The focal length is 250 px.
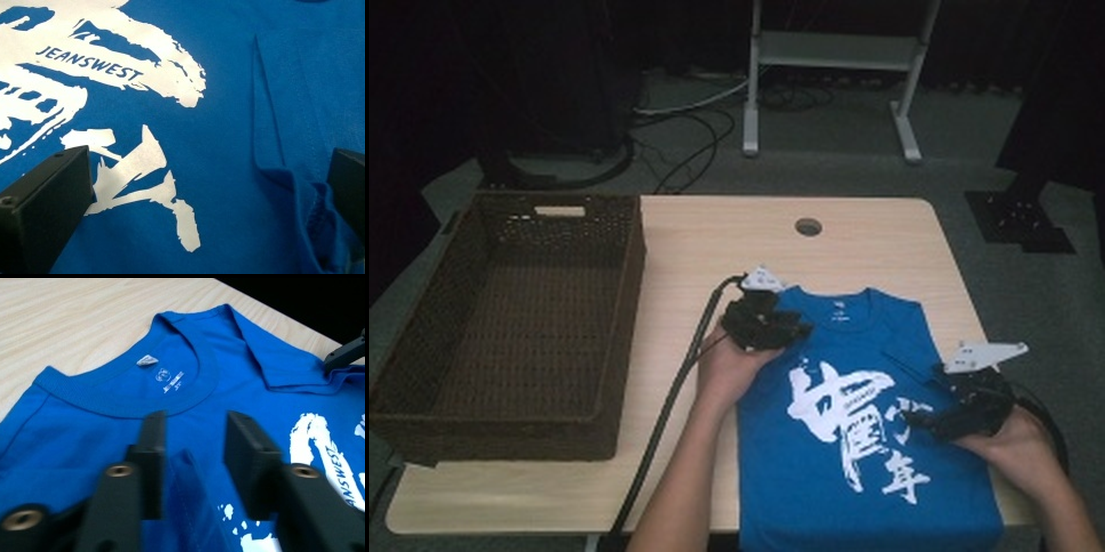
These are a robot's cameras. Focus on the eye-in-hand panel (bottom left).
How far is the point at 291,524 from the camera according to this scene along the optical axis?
6.2 cm

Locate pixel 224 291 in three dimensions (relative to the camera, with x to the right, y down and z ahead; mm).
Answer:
(55, -164, 328)

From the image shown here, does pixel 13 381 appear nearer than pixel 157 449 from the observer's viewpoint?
No

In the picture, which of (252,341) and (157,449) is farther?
(252,341)

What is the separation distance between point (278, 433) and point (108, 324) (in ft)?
0.553

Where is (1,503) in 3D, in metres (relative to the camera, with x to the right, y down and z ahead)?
(-0.068, 0.033, 0.090)

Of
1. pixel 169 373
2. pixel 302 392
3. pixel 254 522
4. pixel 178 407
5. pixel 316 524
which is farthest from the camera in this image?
pixel 302 392

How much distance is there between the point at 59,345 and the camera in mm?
184

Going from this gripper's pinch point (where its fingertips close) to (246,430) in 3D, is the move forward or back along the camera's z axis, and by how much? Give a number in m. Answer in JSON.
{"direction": "back", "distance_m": 0.026}

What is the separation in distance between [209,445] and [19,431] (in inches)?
4.26

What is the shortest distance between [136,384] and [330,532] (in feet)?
0.488

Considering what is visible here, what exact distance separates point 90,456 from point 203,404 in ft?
0.285

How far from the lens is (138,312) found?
0.791ft

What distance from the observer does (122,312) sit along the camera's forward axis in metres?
0.235

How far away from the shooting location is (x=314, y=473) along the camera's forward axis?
6.8 cm

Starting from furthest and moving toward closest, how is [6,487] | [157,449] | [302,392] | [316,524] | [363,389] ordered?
[363,389] > [302,392] > [6,487] > [157,449] > [316,524]

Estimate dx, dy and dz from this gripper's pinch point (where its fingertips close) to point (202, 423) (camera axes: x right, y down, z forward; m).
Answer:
(0.008, -0.002, 0.056)

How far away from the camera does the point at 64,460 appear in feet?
0.417

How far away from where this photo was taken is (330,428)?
0.202 meters

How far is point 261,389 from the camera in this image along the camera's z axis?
211mm

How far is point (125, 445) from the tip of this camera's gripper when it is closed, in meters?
0.050

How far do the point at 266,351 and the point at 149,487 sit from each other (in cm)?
20.2

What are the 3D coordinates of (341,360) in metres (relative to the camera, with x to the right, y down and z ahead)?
(0.151, -0.051, 0.239)

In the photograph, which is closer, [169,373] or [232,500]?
[232,500]

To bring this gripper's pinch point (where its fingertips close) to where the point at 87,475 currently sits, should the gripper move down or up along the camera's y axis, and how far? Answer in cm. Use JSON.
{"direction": "down", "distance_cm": 2.2}

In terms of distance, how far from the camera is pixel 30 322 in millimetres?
192

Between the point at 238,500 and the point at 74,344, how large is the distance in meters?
0.163
